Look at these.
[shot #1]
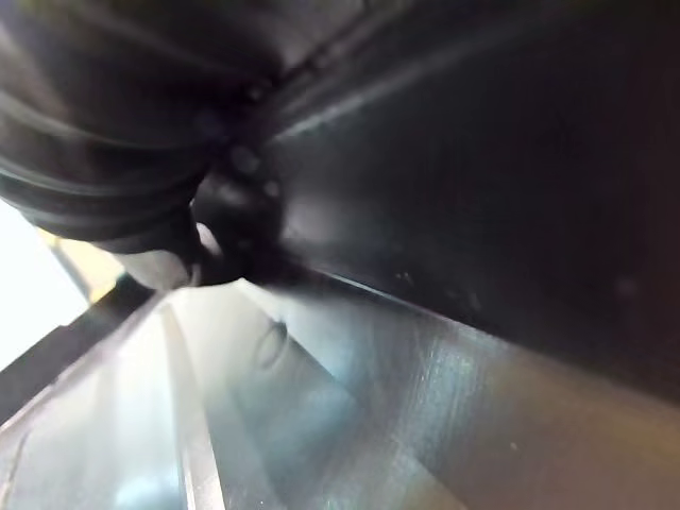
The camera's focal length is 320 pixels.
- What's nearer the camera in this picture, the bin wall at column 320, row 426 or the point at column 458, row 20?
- the point at column 458, row 20
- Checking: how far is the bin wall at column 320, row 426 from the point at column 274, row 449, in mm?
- 11 millimetres
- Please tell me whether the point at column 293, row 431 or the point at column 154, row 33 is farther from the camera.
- the point at column 293, row 431
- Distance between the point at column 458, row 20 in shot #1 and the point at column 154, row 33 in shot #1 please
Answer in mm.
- 35 millimetres
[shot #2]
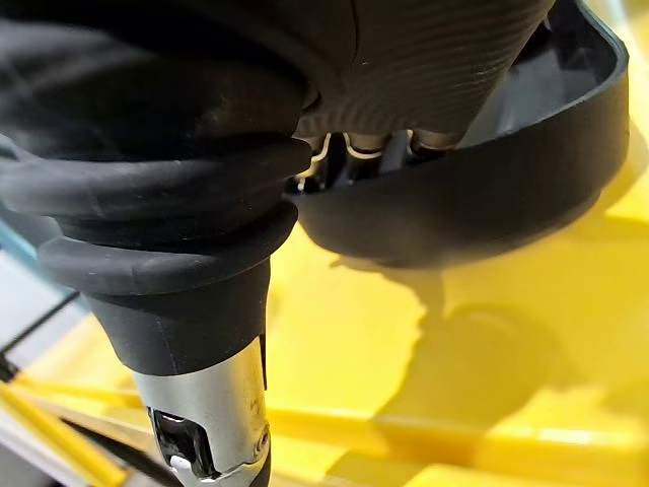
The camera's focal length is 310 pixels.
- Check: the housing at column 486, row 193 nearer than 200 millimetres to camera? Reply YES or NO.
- YES
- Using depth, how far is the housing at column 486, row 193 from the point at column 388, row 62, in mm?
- 85 millimetres
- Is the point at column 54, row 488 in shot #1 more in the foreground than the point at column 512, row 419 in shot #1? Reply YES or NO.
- NO
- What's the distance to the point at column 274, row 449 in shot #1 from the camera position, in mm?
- 64 millimetres
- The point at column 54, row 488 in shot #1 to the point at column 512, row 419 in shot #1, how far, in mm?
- 114 millimetres
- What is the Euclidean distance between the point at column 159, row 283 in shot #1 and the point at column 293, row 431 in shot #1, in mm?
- 50 millimetres
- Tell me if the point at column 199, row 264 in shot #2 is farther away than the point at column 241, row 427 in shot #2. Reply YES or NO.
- NO
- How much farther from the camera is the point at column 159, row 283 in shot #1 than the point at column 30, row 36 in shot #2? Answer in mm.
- 44 millimetres
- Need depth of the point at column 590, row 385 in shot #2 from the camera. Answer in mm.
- 117 millimetres
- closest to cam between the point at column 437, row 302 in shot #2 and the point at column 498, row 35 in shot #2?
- the point at column 498, row 35 in shot #2
